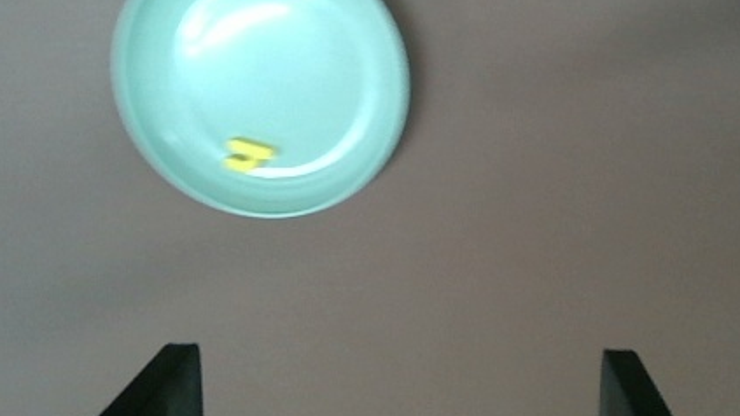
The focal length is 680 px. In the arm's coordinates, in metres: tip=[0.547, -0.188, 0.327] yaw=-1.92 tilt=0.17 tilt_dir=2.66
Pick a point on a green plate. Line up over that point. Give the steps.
Green plate: pixel (286, 14)
Where the gripper would land: (441, 94)
Gap right in the image ~ -0.107 m
Gap up in the image ~ 0.060 m
Image right, in the arm's axes = (cos(yaw), sin(yaw)) = (cos(-1.92), sin(-1.92)) = (-0.342, -0.940)
Image up, in the arm's axes = (-sin(yaw), cos(yaw)) = (0.940, -0.342)
Move = gap right * image right + gap up * image up = -0.107 * (-0.342, -0.940) + 0.060 * (0.940, -0.342) = (0.093, 0.080) m
Goal = tip + move = (0.547, -0.188) + (0.093, 0.080) = (0.640, -0.108) m
Length of the move = sqrt(0.093**2 + 0.080**2) = 0.123 m
Lined up before moving (within 0.02 m)? 0.123 >= 0.02, so no
